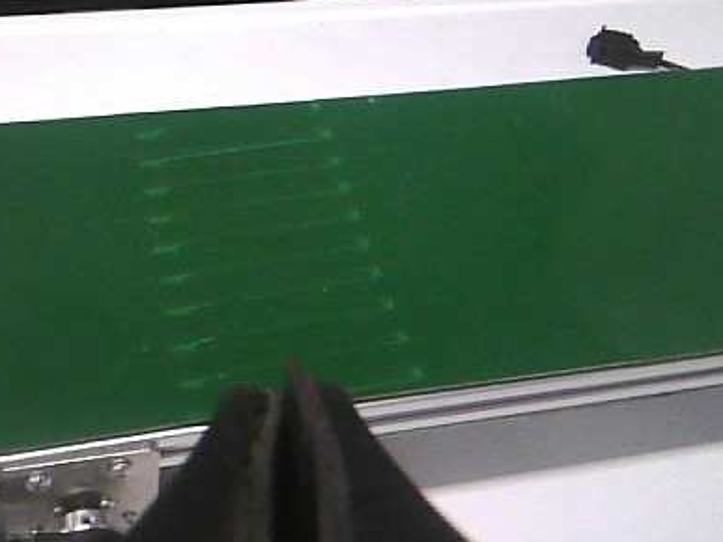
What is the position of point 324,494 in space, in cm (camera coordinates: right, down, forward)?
(-0.4, 2.2, 9.1)

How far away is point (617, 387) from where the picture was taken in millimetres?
333

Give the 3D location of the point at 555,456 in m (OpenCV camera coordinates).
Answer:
(0.076, 0.073, 0.374)

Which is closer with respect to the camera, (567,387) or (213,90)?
(567,387)

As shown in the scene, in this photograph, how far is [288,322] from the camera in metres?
0.32

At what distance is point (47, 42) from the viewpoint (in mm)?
498

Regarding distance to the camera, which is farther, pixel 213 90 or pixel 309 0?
pixel 309 0

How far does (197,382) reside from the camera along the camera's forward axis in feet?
0.97

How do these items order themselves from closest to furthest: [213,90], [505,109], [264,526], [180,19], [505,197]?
1. [264,526]
2. [505,197]
3. [505,109]
4. [213,90]
5. [180,19]

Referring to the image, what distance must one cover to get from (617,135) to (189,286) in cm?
20.0

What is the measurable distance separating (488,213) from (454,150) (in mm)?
36

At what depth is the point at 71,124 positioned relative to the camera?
363 mm

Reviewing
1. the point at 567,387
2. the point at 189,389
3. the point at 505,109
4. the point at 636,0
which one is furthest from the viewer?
the point at 636,0

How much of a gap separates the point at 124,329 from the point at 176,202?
62 mm

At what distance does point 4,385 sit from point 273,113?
0.533 ft

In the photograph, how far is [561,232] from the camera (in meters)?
0.36

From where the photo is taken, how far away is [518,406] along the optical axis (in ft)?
1.06

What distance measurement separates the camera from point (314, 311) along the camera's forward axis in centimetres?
32.3

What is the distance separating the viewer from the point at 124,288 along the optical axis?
31.6 centimetres

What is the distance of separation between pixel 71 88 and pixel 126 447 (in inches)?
10.30

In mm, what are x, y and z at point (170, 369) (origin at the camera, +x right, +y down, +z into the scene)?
(-63, 32, 298)

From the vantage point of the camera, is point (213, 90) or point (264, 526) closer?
point (264, 526)

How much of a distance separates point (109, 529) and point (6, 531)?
0.03m
